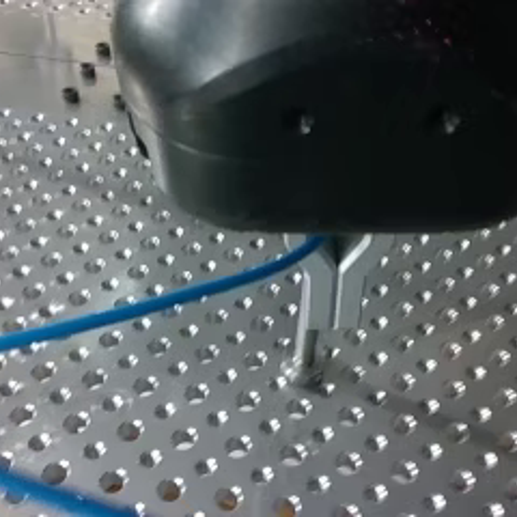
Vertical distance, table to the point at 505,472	0.000 metres.
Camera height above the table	0.212 metres.
